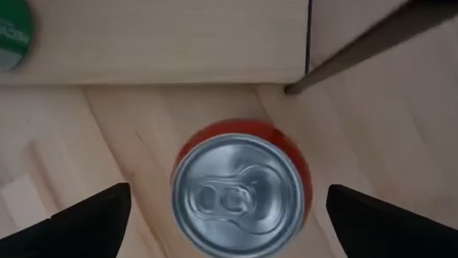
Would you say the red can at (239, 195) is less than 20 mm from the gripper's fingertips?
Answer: yes
